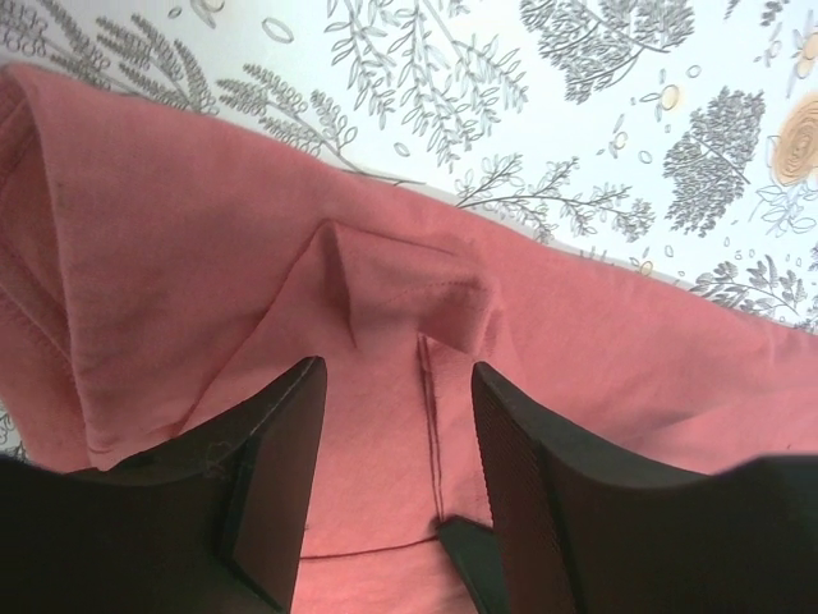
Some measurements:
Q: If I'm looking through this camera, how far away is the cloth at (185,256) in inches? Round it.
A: The z-distance from the camera to the cloth is 5 inches.
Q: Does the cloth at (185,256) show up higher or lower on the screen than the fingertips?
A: The cloth at (185,256) is higher in the photo.
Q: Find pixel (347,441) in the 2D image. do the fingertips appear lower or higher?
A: The fingertips are higher in the 2D image.
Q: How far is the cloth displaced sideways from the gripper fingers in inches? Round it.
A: The off-center distance of the cloth from the gripper centerline is 2 inches left.
